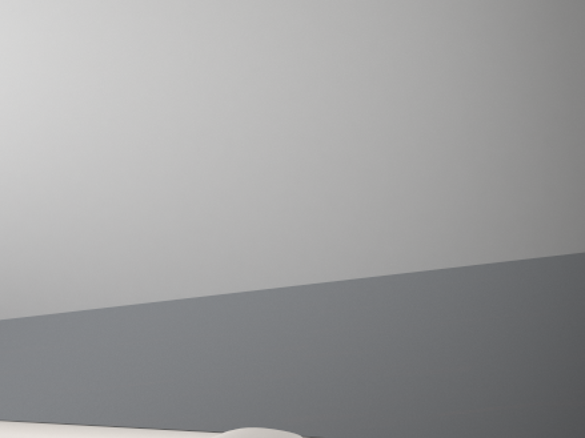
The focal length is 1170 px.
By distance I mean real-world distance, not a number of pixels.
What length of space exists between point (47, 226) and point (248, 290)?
4.04 feet

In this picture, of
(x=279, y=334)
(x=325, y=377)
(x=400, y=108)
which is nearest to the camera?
(x=325, y=377)

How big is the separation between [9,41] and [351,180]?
6.96ft

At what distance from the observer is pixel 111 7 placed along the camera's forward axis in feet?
21.8

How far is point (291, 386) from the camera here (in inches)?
189

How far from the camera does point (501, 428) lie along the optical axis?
13.1ft

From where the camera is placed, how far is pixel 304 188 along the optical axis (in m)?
6.71

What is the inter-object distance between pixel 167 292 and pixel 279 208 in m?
0.82

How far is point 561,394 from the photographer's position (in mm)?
4235

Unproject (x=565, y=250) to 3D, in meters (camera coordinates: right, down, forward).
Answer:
(1.54, 0.18, 6.62)

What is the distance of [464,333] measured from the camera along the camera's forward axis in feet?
17.2

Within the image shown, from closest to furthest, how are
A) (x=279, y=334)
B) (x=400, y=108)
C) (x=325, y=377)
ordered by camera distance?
(x=325, y=377), (x=279, y=334), (x=400, y=108)

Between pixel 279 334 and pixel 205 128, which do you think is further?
pixel 205 128

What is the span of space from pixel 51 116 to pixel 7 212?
24.5 inches

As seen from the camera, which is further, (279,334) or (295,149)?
(295,149)

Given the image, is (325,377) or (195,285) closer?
(325,377)

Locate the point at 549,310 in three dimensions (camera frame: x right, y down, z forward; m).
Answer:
(1.18, 0.42, 5.43)

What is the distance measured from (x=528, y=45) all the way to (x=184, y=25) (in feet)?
6.38

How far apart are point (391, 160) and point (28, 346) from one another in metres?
2.21

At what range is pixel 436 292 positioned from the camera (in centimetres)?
613

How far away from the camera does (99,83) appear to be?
22.1 ft

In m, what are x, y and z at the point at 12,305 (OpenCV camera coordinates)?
(-1.64, 0.50, 6.99)

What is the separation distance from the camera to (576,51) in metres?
6.44
